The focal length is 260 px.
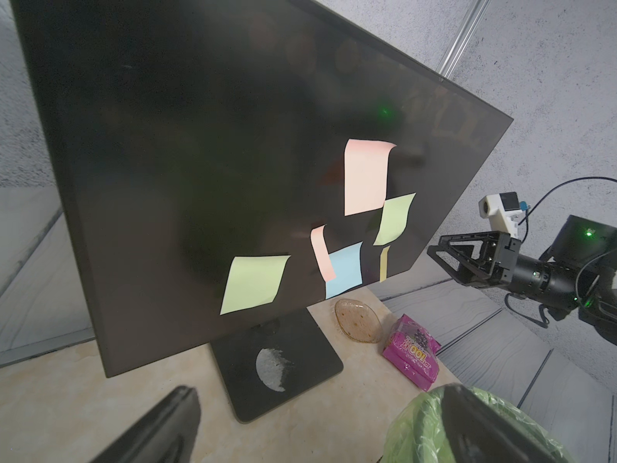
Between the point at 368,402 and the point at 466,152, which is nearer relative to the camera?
the point at 466,152

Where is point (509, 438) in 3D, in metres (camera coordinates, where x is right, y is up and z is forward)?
(0.051, -0.049, 0.064)

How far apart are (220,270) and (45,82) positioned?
7.32 inches

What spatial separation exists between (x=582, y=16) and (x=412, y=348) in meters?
0.749

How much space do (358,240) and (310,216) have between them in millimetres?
125

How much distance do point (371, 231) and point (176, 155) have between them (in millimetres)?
300

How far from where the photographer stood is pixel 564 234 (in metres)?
0.357

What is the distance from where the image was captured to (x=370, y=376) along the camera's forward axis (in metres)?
0.587

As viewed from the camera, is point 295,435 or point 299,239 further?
point 295,435

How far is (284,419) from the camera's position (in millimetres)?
443

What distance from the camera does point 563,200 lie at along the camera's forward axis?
57.3cm

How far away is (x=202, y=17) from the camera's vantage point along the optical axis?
152 mm

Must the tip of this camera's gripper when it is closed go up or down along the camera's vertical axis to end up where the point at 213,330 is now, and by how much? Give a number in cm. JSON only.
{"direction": "down", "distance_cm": 6.7}

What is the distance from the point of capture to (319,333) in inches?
23.80

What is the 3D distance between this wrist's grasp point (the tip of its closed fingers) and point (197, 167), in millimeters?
168

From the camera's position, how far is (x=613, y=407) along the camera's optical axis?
54.8 cm

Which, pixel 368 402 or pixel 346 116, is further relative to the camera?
pixel 368 402

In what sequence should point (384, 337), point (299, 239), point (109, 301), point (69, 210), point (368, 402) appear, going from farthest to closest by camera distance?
point (384, 337) > point (368, 402) > point (299, 239) > point (109, 301) > point (69, 210)

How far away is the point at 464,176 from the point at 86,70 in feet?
1.773

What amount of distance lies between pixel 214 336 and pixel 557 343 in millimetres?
769

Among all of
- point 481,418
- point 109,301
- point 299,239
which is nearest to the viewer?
point 481,418

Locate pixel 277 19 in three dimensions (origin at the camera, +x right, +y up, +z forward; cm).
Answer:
(-2.0, 12.8, 17.2)

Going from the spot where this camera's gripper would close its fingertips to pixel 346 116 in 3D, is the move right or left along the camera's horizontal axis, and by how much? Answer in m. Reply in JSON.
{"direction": "right", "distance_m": 0.037}

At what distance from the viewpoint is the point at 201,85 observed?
0.170 metres

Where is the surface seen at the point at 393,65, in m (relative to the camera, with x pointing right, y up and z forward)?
(0.079, 0.145, 0.246)

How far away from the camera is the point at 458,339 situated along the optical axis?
2.446 feet

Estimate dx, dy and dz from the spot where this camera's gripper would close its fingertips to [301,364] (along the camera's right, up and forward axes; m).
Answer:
(-0.015, -0.203, 0.432)
